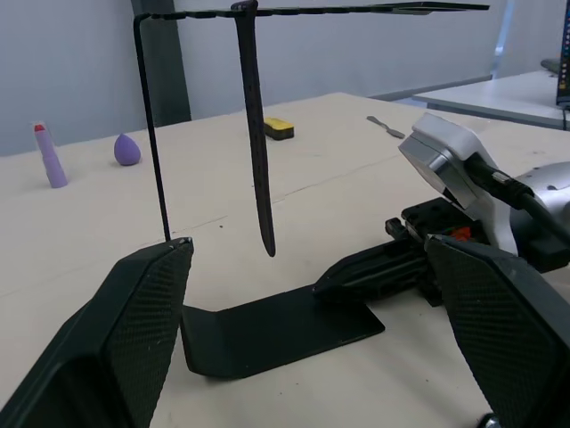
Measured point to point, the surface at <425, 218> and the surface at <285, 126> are 397 mm apart.
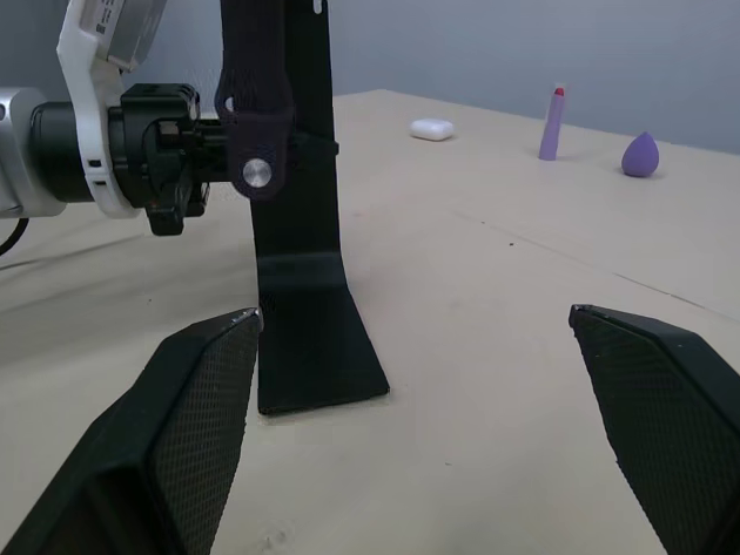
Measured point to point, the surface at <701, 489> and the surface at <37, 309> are 307 mm apart.
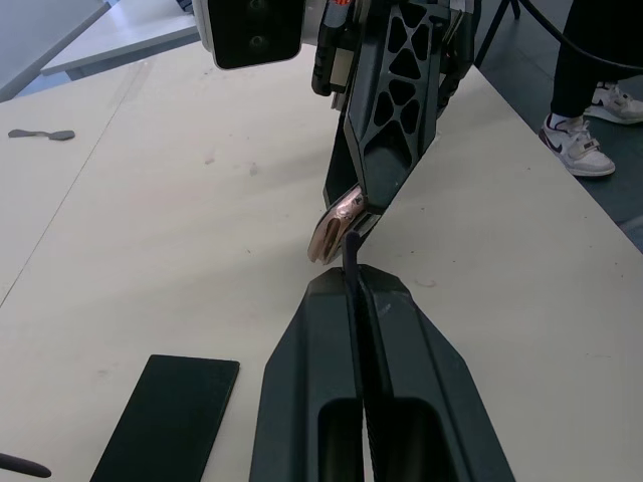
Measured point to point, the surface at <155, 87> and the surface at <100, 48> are 541 mm apart.
